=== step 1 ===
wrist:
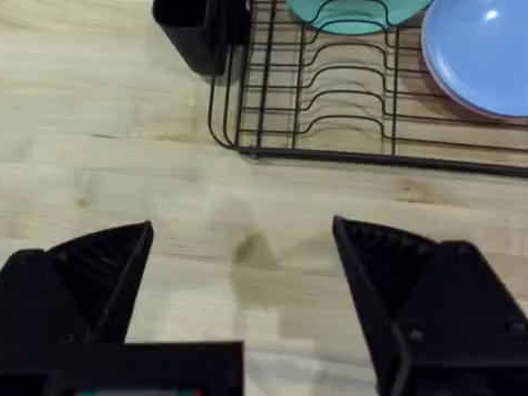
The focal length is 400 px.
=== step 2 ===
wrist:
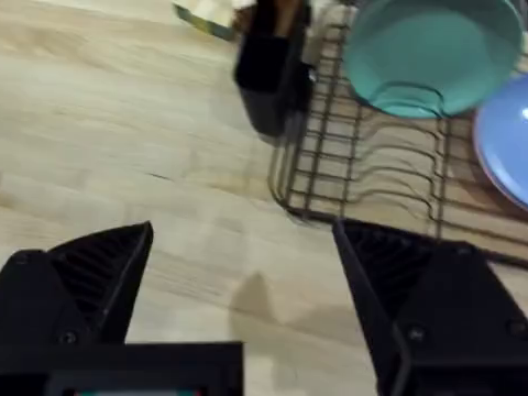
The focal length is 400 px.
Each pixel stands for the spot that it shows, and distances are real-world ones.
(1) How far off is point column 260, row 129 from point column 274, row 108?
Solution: About 7 centimetres apart.
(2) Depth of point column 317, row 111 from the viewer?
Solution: The camera is 54 centimetres from point column 317, row 111.
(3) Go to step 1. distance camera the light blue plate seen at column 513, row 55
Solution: 45 centimetres.
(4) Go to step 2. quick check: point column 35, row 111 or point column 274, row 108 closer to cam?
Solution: That's point column 274, row 108.
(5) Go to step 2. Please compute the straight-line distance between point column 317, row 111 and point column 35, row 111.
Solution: Best guess: 39 centimetres.
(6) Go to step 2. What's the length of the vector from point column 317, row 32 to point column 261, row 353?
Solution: Straight line: 43 centimetres.
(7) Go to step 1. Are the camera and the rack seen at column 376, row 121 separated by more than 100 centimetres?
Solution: No
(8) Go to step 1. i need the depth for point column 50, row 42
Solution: Approximately 51 centimetres.
